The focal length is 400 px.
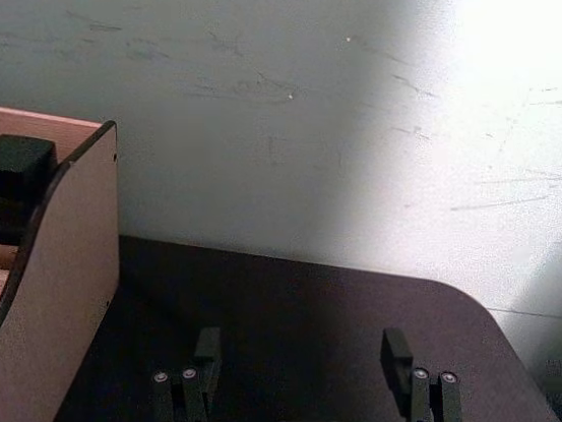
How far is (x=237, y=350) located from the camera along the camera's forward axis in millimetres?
285

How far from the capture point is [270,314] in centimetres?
32.1

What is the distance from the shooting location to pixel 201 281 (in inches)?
13.40

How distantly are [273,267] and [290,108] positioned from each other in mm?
144

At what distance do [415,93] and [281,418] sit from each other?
0.266m

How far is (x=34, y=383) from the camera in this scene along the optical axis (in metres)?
0.194

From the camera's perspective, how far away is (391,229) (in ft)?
1.299

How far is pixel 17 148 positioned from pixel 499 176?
0.374 metres

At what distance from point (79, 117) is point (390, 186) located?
28.0 centimetres

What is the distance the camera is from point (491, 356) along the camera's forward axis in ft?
1.067

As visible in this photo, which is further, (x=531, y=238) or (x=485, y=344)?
(x=531, y=238)

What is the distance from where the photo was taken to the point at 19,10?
0.971ft

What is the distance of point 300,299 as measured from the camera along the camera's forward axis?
0.343m

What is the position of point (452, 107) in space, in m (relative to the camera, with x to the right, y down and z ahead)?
(0.145, -0.088, 0.336)

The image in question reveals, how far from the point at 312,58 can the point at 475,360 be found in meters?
0.274

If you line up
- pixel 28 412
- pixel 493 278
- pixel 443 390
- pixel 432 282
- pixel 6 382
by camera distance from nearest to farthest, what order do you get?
pixel 443 390 → pixel 6 382 → pixel 28 412 → pixel 432 282 → pixel 493 278

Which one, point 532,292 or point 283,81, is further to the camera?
point 532,292

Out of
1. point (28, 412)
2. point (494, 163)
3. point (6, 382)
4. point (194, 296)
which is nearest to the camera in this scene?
point (6, 382)

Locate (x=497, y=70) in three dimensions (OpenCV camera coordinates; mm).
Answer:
(175, -114, 321)

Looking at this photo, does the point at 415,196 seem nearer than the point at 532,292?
Yes

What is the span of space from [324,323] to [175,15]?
0.265 metres

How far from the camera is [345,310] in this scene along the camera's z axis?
0.341 m

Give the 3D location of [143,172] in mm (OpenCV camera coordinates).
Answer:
(-124, -35, 363)
